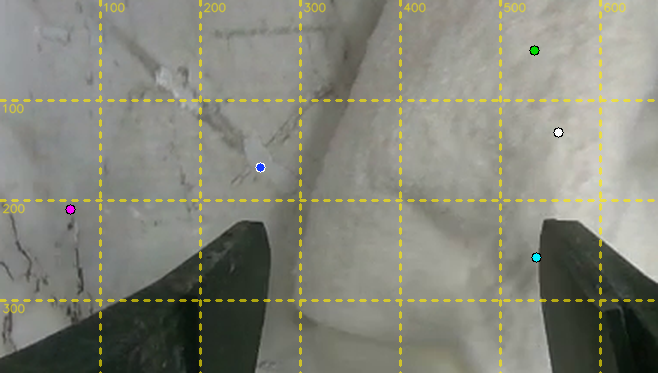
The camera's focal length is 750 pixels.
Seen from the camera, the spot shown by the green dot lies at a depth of 6 in.
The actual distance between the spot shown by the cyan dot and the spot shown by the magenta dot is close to 4 in.
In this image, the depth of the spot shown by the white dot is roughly 6 in.
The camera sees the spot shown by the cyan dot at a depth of 6 in.
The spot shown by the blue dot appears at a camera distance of 8 in.
